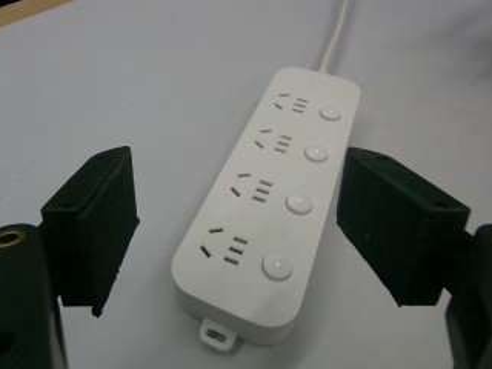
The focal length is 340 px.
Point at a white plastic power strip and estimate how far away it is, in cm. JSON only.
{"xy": [243, 257], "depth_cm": 17.4}
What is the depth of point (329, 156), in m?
0.217
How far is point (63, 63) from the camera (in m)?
0.345
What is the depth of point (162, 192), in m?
0.239
